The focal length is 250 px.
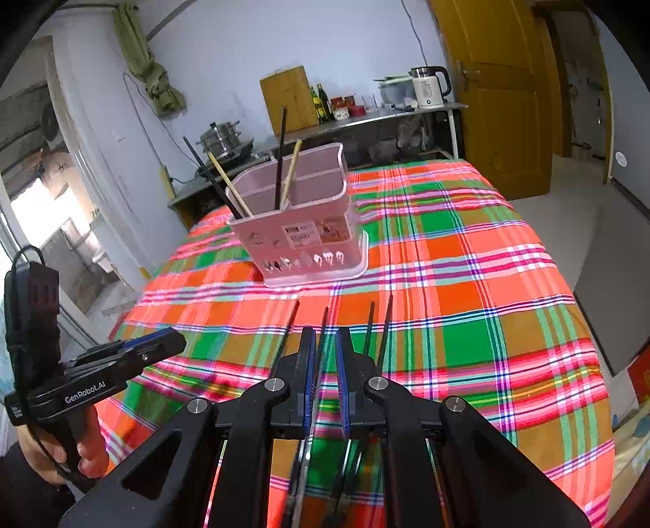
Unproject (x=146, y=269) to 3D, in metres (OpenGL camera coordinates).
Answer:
(-1.120, 0.020, -1.305)

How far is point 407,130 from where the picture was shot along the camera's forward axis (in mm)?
1345

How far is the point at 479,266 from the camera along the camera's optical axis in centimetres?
24.2

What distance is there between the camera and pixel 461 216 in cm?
31.0

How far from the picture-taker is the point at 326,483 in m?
0.142

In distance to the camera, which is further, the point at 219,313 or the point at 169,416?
the point at 219,313

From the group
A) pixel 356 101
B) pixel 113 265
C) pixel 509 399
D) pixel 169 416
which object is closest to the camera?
pixel 509 399

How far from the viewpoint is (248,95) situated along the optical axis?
1.333 m

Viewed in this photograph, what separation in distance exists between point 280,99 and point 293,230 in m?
1.533

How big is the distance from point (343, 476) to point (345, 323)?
0.502ft

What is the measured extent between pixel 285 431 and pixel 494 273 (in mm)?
259

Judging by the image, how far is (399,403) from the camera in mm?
67

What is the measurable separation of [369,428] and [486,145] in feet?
5.530

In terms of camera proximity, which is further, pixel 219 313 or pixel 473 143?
pixel 473 143

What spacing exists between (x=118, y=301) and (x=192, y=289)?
270.3 centimetres

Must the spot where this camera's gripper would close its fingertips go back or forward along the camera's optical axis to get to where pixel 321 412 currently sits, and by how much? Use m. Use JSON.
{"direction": "forward", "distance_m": 0.063}

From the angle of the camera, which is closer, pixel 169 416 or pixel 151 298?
pixel 169 416

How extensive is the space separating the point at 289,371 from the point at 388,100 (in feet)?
5.464

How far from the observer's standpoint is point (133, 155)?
1034mm

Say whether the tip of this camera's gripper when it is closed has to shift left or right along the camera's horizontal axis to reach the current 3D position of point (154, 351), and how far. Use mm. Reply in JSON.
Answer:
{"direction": "left", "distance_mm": 131}

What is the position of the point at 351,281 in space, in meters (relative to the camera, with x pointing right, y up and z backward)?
(0.034, -0.010, -0.299)

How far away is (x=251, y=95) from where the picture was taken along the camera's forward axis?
1.333 m

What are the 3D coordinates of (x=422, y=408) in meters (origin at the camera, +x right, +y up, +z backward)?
(0.032, -0.043, -0.067)

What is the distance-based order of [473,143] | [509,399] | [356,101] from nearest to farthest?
[509,399], [473,143], [356,101]

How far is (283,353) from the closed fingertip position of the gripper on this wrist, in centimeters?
13.8

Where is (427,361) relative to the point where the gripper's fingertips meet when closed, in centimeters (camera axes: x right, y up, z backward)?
(9.0, -4.1, -6.4)

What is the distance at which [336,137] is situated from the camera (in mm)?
1438
